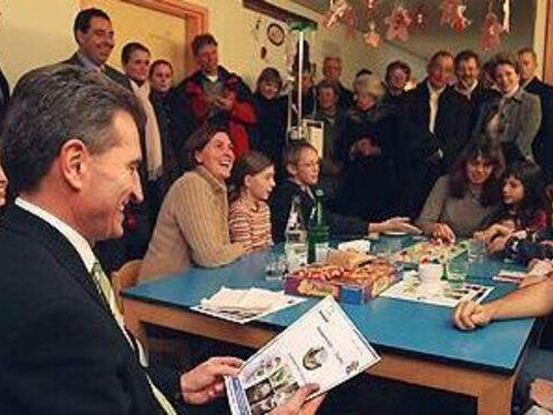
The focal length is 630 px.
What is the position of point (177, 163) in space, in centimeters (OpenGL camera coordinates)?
(-60, 27, -379)

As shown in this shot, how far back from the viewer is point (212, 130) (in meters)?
2.69

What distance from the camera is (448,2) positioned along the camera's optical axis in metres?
2.65

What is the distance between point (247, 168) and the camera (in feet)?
9.00

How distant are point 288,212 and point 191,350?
44.4 inches

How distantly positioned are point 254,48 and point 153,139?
2.27 meters

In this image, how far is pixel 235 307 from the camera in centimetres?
174

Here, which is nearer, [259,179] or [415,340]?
[415,340]

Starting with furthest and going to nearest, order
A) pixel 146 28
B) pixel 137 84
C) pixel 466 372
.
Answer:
pixel 146 28
pixel 137 84
pixel 466 372

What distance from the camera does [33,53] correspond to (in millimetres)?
3335

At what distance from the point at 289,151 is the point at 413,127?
1.05 metres

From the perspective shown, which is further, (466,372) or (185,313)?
(185,313)

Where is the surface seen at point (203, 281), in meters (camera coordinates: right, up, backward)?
(-0.25, -0.25, -2.10)

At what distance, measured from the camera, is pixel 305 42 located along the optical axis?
191 inches

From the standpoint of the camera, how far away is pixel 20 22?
10.6ft

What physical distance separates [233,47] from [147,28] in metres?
1.05

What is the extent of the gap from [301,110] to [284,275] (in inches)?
97.5

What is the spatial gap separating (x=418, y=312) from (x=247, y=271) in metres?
0.71

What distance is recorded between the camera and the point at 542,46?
4.41 m

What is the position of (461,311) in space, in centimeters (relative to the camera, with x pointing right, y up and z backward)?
(48, -27, -164)

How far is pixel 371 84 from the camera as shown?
13.2 ft

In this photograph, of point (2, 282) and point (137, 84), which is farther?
point (137, 84)

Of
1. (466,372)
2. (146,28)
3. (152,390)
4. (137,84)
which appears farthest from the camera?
(146,28)
